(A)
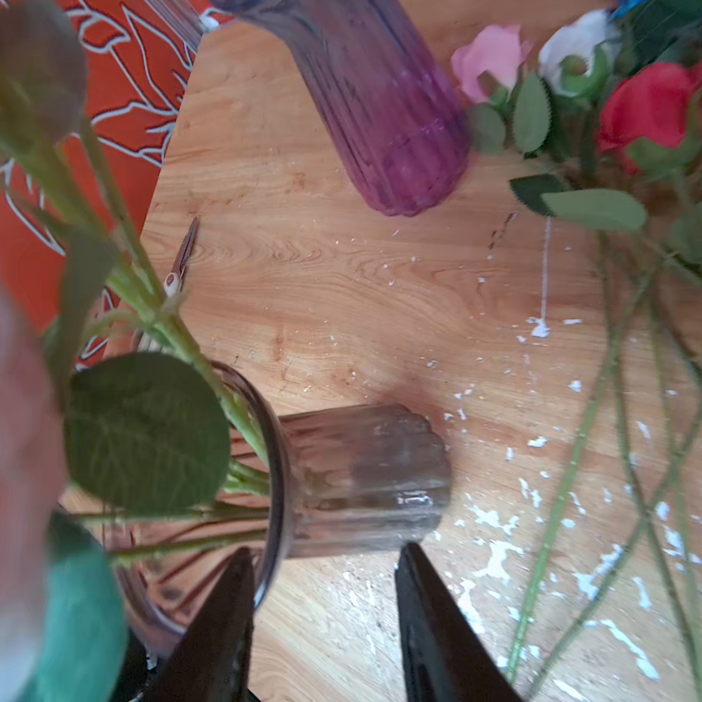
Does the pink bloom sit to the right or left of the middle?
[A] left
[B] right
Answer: B
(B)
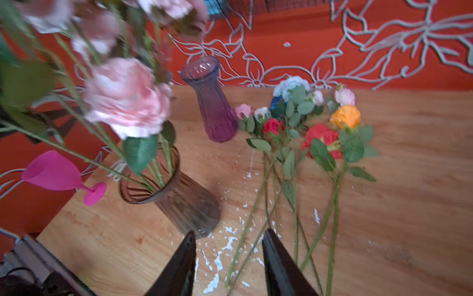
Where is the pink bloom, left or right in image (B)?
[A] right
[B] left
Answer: B
